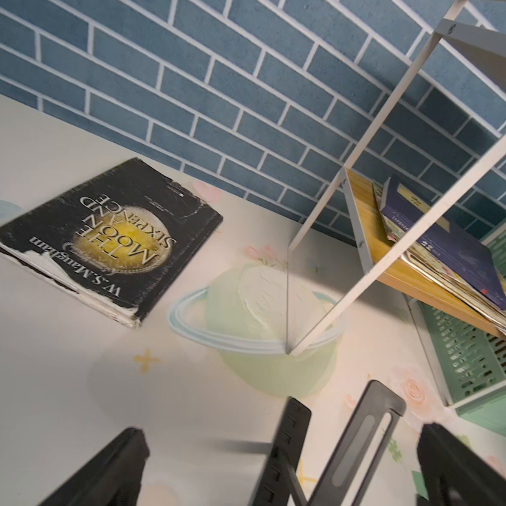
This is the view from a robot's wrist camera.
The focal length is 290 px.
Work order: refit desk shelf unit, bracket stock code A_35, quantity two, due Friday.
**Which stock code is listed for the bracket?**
A_35

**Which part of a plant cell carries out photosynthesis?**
The chloroplast

**Current distance from fingertips to the black paperback seen at [103, 241]?**
30.7 cm

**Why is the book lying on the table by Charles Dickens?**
It isn't by Dickens; the cover names W.S. Maugham as the author.

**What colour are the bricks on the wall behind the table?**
The bricks are blue with pale lines between them.

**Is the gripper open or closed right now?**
It looks open

